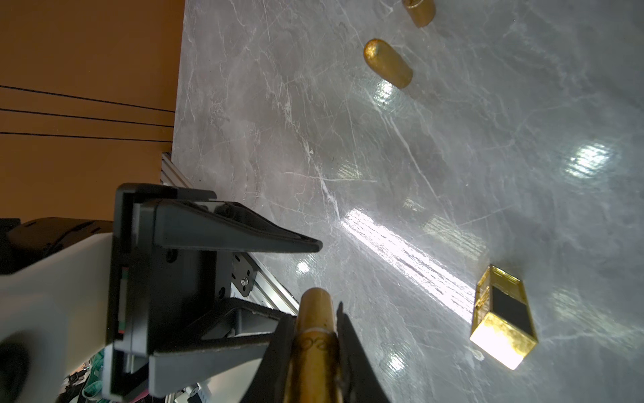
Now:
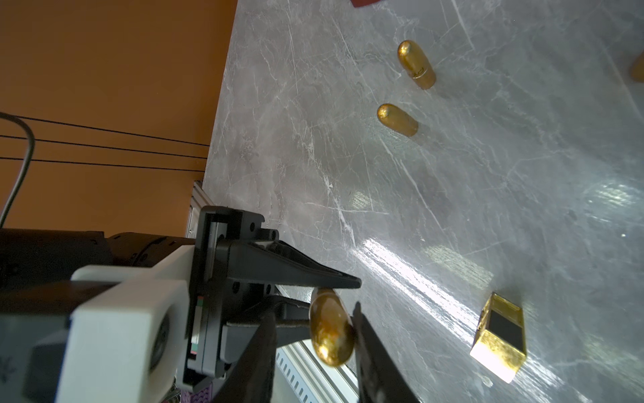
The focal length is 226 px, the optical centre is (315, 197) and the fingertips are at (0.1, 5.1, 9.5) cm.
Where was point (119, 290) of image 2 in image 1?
out of view
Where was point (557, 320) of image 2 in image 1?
[560, 293]
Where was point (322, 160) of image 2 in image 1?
[301, 122]
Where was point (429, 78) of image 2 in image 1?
[427, 9]
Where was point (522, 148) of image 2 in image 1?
[537, 96]
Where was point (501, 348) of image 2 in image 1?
[507, 333]
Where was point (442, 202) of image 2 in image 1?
[438, 166]
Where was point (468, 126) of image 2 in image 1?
[473, 71]
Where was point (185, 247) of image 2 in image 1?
[97, 237]
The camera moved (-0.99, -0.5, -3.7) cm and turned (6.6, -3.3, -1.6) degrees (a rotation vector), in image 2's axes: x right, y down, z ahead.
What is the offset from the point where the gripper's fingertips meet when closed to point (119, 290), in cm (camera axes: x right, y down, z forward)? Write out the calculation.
Match in image 1: out of view, so can't triangulate
Depth by eye ≈ 7.5 cm
Right of the camera ≈ -6.5 cm
Down from the camera ≈ 2.9 cm
Offset = (right, down, depth) - fingertips = (-6.5, 2.9, 7.5) - (0.1, 5.1, 9.5) = (-6.6, -2.2, -2.0) cm
If I closed now, would that point be between the fingertips? no
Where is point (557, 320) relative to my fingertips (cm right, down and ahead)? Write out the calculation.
Match in image 1: (560, 293)
Lens distortion: small
Without the rotation = (560, 293) rotated by (-6.6, 3.3, 1.6) degrees = (604, 342)
Parallax in x = 604 - 557 = 47 px
Pixels from centre = 604 - 315 = 289 px
Depth = (focal length * move right - pixels from centre * move ahead) / parallax = (226 * (-0.99) - 289 * (-3.7)) / 47 = (-223.74 - (-1069.3)) / 47 = 845.56 / 47 = 18.0 cm
Right of the camera ≈ 19.4 cm
Down from the camera ≈ 9.2 cm
Offset = (right, down, depth) - fingertips = (19.4, 9.2, 18.0) - (0.1, 5.1, 9.5) = (19.3, 4.1, 8.5) cm
If I closed now, would that point be between the fingertips? no
